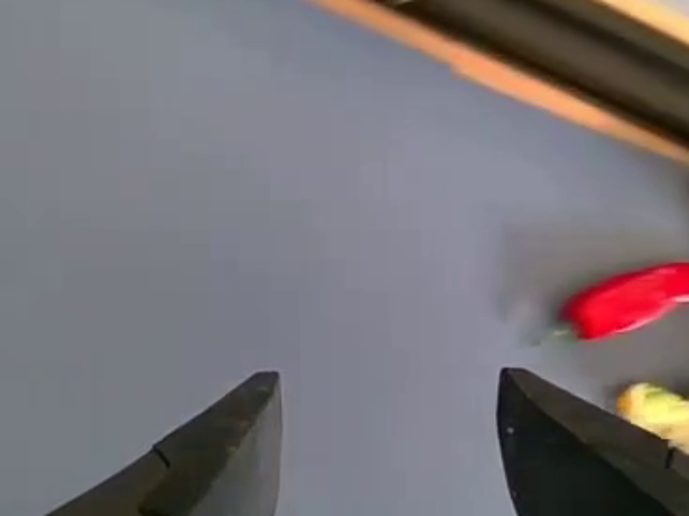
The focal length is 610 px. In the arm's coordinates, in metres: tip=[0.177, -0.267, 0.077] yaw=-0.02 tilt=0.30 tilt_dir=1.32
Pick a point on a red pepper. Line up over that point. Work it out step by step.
Red pepper: at (639, 297)
Spot straight below the gripper: (347, 342)
Error right in the picture: about 0.088 m
Error up in the picture: about 0.015 m
Picture right, in the arm's axes = (cos(yaw), sin(yaw)) = (cos(-0.02), sin(-0.02)) = (1.000, -0.020)
Picture up, in the arm's axes = (-sin(yaw), cos(yaw)) = (0.020, 1.000)
Move = error right * picture right + error up * picture up = 0.088 * (1.000, -0.020) + 0.015 * (0.020, 1.000) = (0.088, 0.013) m
New position = tip + move = (0.177, -0.267) + (0.088, 0.013) = (0.265, -0.254) m
Length of the move = sqrt(0.088^2 + 0.013^2) = 0.089 m
Lined up to begin with (within 0.02 m)? 0.089 >= 0.02, so no
